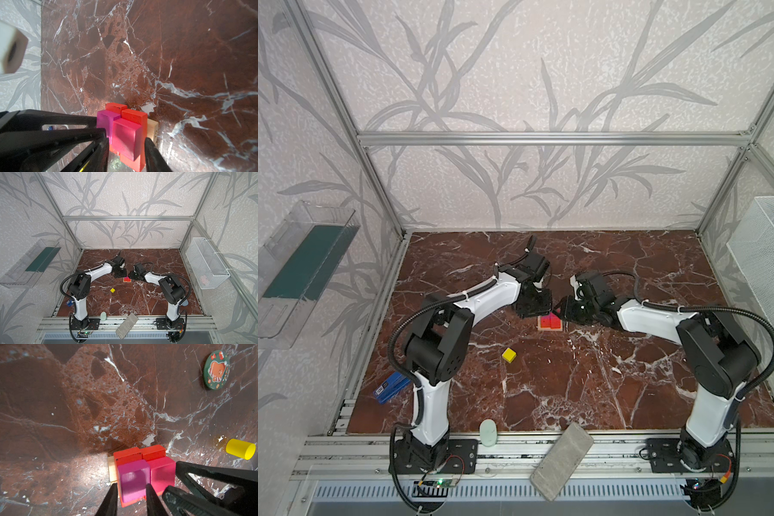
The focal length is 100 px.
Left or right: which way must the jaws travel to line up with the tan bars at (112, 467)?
Left.
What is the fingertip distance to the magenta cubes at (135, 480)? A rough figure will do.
0.01 meters.
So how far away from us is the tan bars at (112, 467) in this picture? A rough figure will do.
0.12 meters.
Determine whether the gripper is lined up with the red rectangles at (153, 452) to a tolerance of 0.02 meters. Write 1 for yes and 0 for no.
0
